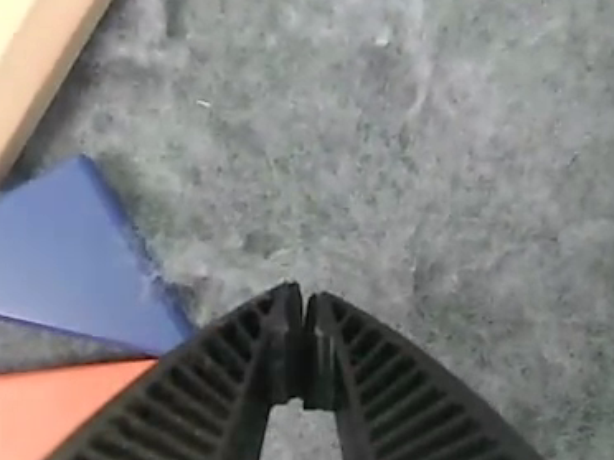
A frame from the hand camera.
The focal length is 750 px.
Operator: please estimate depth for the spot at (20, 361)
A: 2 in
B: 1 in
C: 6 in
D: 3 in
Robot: C
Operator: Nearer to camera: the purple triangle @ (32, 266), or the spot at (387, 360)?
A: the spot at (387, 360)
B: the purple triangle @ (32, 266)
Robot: A
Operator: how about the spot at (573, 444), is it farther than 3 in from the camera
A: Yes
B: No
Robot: A
